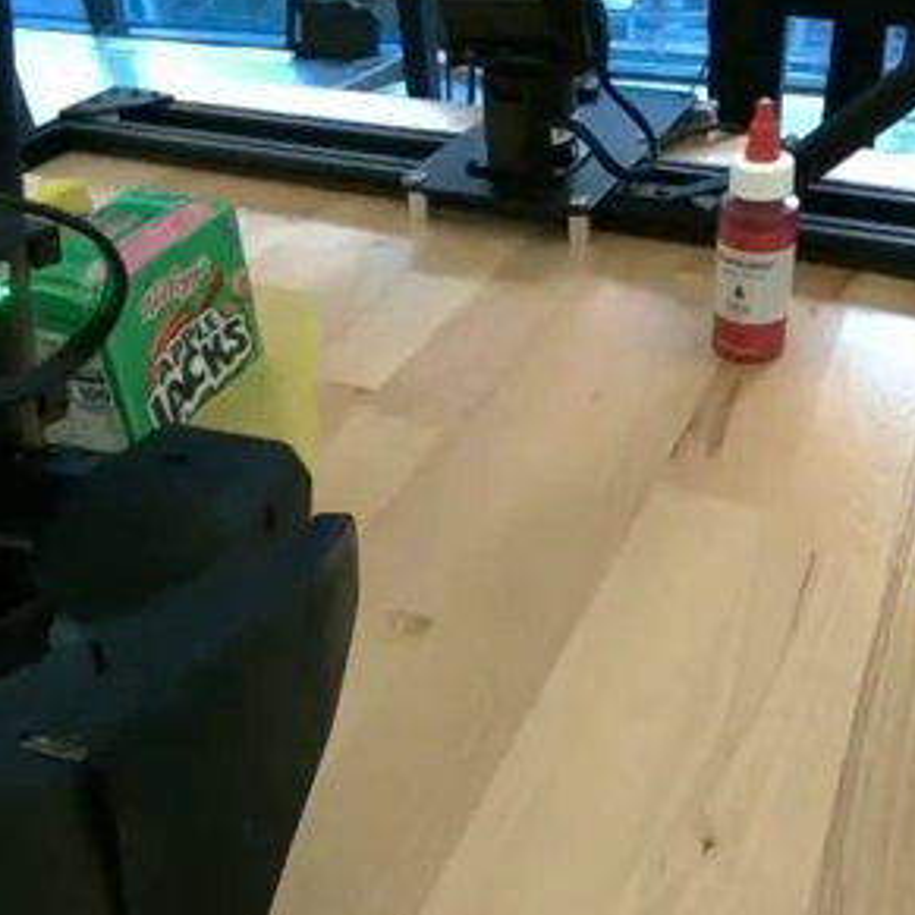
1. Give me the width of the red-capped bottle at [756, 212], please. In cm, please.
3.5 cm.
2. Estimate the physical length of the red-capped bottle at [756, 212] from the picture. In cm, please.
11.7 cm.
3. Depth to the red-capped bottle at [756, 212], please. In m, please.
0.444 m.
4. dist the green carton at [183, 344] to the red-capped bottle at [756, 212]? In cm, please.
24.3 cm.
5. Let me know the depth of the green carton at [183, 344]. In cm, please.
34.4 cm.
